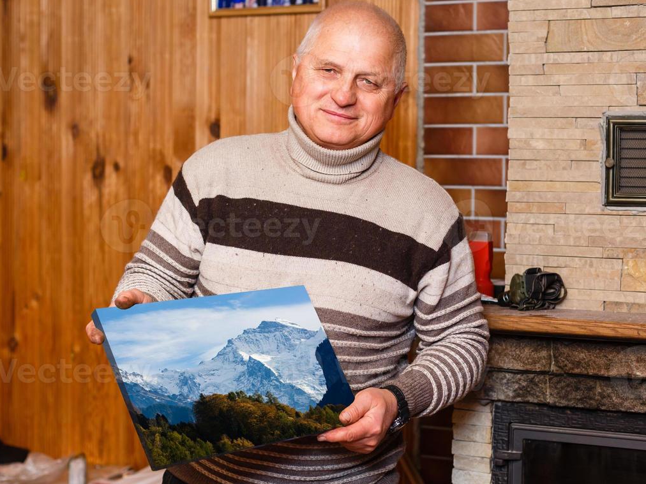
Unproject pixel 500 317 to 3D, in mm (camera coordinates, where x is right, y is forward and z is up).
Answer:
(383, 1816, -163)

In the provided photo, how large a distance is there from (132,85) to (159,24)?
0.20m

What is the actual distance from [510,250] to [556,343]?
0.84ft

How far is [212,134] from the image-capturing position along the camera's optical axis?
8.15 feet

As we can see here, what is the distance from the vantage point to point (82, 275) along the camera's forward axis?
8.66ft

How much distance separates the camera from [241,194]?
4.57 ft

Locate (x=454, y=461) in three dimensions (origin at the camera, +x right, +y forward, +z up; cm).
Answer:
(31, 195, -51)

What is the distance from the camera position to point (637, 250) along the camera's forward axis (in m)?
1.88

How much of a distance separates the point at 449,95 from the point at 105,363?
52.3 inches

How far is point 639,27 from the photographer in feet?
6.15

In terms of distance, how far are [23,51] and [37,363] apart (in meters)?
0.99

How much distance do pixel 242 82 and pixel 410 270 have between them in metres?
1.23

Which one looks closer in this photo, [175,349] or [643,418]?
[175,349]

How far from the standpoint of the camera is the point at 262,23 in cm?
241

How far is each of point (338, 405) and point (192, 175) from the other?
467 mm

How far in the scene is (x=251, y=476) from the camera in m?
1.33

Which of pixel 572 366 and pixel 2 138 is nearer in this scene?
pixel 572 366

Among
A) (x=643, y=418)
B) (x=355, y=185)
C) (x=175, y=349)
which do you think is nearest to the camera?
(x=175, y=349)

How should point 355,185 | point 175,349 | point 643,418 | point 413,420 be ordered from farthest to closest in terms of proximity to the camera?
point 413,420, point 643,418, point 355,185, point 175,349

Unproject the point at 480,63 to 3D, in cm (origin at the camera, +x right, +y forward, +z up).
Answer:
(42, 223, 47)

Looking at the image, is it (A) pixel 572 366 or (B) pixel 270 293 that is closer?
(B) pixel 270 293

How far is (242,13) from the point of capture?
7.93 feet

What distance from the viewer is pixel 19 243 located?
8.89 feet
